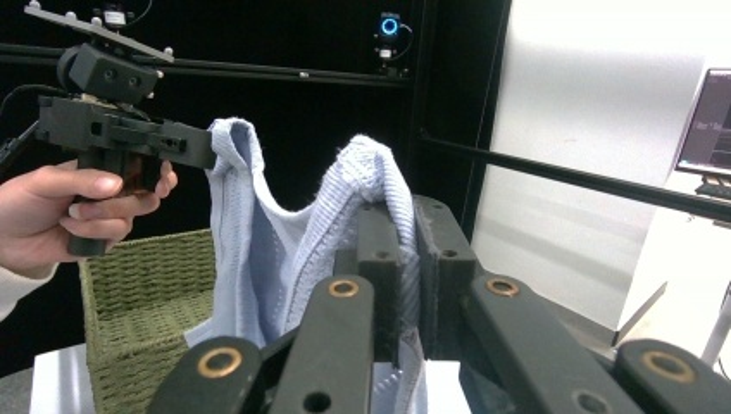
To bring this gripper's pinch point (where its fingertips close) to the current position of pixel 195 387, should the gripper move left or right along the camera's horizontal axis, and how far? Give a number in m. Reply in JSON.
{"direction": "left", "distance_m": 0.031}

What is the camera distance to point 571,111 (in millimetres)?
1577

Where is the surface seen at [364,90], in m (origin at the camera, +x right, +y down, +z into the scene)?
(0.000, -0.458, 1.488)

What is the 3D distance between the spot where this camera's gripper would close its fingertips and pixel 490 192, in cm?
193.2

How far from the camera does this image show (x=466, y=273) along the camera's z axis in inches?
2.95

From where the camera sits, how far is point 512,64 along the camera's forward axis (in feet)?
5.71

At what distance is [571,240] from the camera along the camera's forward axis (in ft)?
5.42

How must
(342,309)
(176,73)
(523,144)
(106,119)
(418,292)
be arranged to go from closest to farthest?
(342,309), (418,292), (106,119), (176,73), (523,144)

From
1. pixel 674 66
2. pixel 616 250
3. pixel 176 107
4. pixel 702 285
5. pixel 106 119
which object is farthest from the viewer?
pixel 702 285

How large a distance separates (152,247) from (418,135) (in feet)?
3.92

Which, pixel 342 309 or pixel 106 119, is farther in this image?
pixel 106 119

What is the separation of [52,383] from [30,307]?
0.79 m

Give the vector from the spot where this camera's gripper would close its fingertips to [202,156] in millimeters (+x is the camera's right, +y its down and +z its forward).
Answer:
(-110, -38, 121)

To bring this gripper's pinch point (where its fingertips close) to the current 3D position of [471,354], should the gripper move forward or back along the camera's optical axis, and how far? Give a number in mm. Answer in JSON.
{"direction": "back", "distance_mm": 40}

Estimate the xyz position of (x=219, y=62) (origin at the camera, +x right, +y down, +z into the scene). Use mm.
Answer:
(-404, -399, 1041)

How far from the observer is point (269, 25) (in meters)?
1.17

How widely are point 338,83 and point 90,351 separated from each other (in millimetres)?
1114

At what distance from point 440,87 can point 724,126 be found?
0.98 meters

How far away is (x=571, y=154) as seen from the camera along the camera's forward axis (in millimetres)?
1603

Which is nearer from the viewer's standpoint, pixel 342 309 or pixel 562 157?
pixel 342 309

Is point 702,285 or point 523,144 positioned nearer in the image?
point 523,144

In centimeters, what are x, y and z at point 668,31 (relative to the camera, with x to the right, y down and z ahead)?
(106.0, -60.9, 130.1)

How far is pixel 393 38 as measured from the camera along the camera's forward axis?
4.653 ft

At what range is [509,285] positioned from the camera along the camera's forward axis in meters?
0.07

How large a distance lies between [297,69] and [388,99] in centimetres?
49.0

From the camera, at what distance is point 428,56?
1.47m

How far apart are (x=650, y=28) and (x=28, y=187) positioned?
5.804ft
